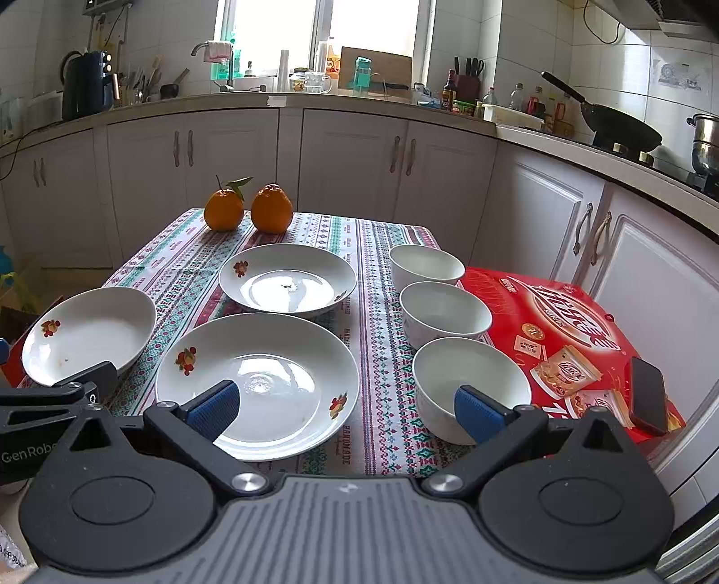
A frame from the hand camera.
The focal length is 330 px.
depth to pixel (407,112) (m) ... 1.036
pixel (248,458) vs pixel (86,188) nearer camera ... pixel (248,458)
pixel (251,126) depth estimate (m) ... 1.056
estimated 3D distance, pixel (248,458) to pixel (489,261) (m) ... 1.245
pixel (489,261) depth value (m) ... 1.248
